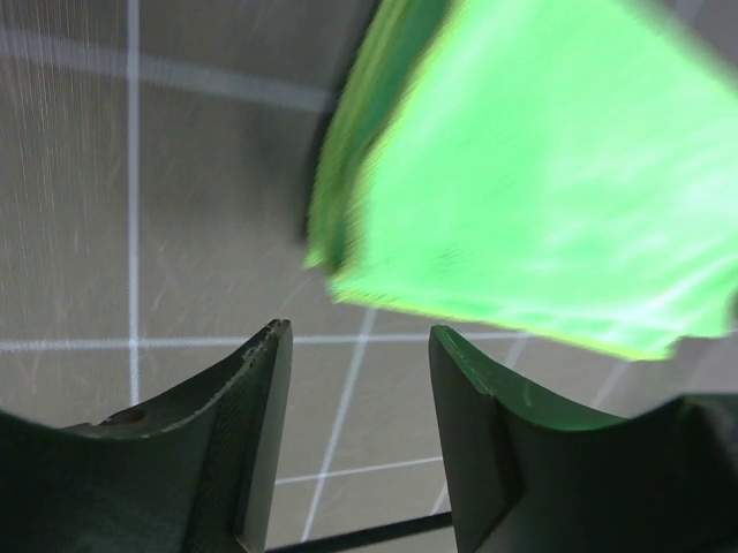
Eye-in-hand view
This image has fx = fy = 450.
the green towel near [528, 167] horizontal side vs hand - Right
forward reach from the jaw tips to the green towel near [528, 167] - 72 mm
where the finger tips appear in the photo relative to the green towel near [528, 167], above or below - Below
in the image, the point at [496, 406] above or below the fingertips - Below
